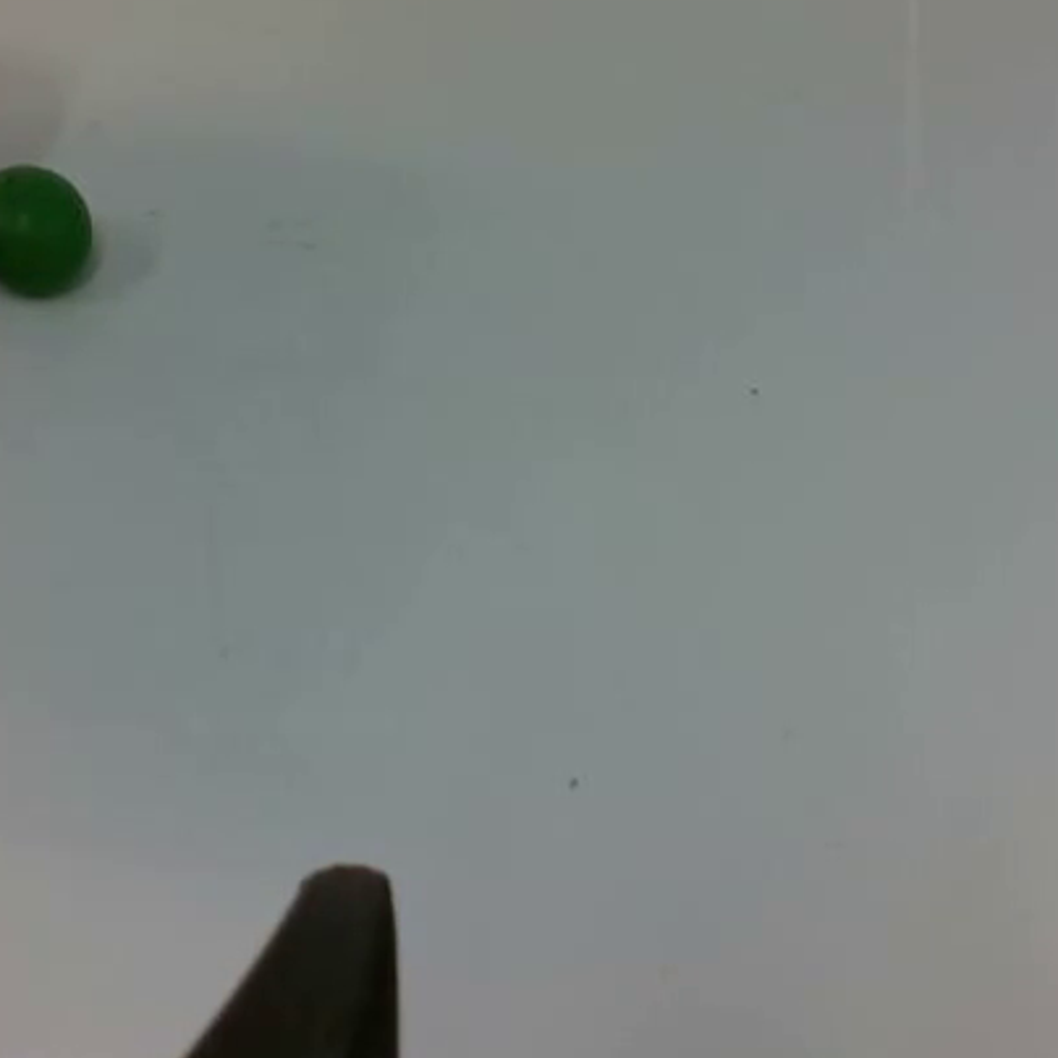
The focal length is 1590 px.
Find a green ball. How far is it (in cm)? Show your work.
Location: (30, 216)
Edges: (30, 166), (30, 294)
Size in the image = 294 - 166 = 128 px
Real size ≈ 4.4 cm
Depth = focal length × real size / size in the image = 1590 × 4.4 / 128 = 54.7 cm
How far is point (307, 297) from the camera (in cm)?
58.0
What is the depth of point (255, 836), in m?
0.438
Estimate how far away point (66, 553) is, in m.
0.503
